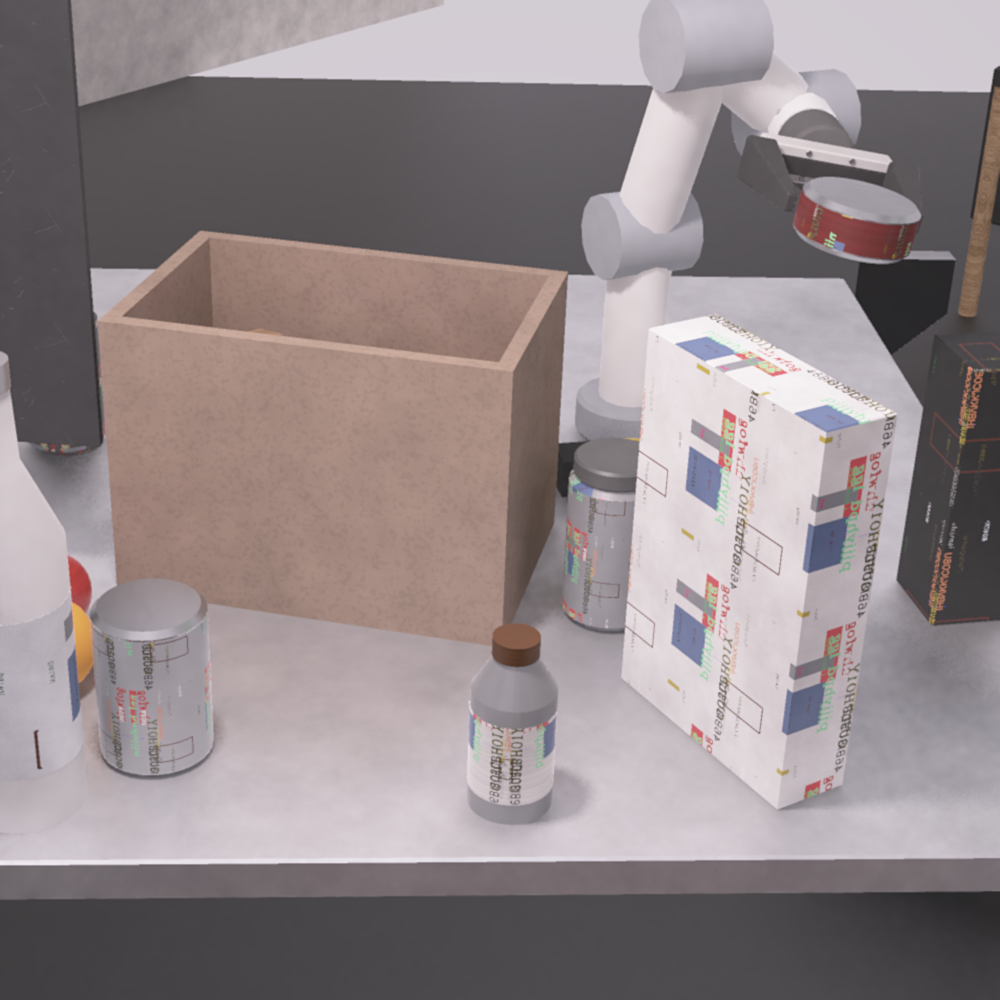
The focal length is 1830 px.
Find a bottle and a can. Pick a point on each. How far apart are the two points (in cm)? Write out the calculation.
Bottle: pixel (512, 730), depth ≈ 111.9 cm
Can: pixel (152, 676), depth ≈ 114.4 cm
Gap across the image ≈ 22.7 cm
Depth gap = 114.4 − 111.9 = 2.5 cm
Straight-line distance = √(gap across the image² + depth gap²) = √(22.7² + 2.5²) = 22.8 cm
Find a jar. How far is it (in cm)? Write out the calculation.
Pixel: (600, 533)
Edges: (591, 628), (606, 438)
Size in the image = √((606 − 591)² + (628 − 438)²) = 191 px
Actual size ≈ 14.2 cm
Distance from the camera = focal length × actual size ÷ size in the image = 1830 × 14.2 ÷ 191 = 136.1 cm
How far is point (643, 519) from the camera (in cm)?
123.5
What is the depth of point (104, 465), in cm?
157.5
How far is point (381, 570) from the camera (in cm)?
133.0
